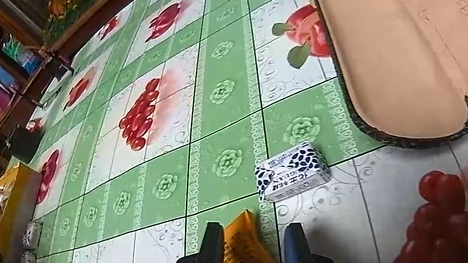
### how long is the blue-and-white candy @ column 291, row 171
a) 37 mm
b) 6 mm
c) 11 mm
d) 20 mm
a

### Is the blue-and-white candy @ column 291, row 171's width under 50 mm?
a) Yes
b) No
a

